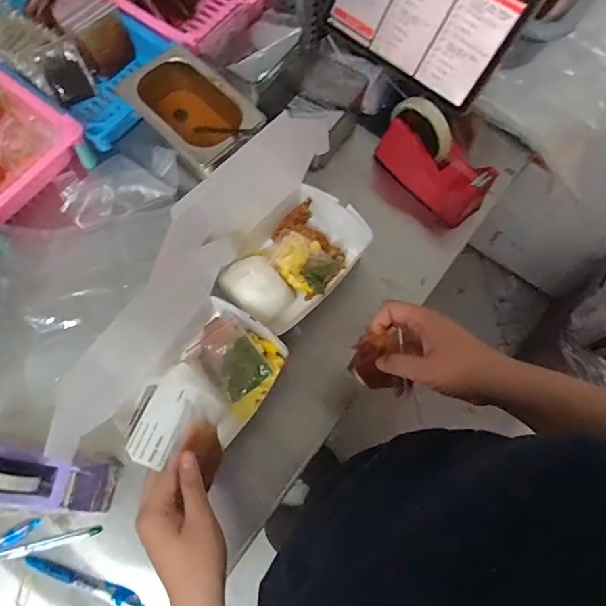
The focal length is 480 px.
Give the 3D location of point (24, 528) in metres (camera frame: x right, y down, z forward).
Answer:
(-0.306, 0.246, 0.507)

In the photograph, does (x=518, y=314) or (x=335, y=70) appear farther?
(x=518, y=314)

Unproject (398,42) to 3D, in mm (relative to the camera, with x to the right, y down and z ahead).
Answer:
(126, -354, 665)

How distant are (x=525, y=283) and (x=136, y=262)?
1.183m

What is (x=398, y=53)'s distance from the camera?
0.671m

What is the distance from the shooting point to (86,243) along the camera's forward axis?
2.053 ft

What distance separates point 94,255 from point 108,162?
0.146 meters

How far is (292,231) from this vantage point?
24.24 inches

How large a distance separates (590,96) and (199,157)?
0.541m

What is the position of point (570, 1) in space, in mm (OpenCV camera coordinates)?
(323, -369, 615)

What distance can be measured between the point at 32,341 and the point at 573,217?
49.25 inches

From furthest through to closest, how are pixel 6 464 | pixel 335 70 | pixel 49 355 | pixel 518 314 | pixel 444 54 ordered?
pixel 518 314 > pixel 335 70 > pixel 444 54 > pixel 49 355 > pixel 6 464

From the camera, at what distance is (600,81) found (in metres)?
0.700

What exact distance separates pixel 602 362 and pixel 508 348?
17.01 inches

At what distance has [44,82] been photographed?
68.4cm

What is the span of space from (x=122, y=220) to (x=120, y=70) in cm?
26.4

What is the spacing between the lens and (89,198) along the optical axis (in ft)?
2.076

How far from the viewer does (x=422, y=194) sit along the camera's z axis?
0.668 m

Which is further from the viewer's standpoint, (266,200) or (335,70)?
(335,70)

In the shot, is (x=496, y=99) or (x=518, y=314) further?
(x=518, y=314)

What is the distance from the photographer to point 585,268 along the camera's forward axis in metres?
1.319

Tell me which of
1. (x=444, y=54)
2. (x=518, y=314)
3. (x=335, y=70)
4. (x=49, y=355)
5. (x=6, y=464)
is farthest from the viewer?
(x=518, y=314)

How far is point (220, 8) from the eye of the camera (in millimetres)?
764
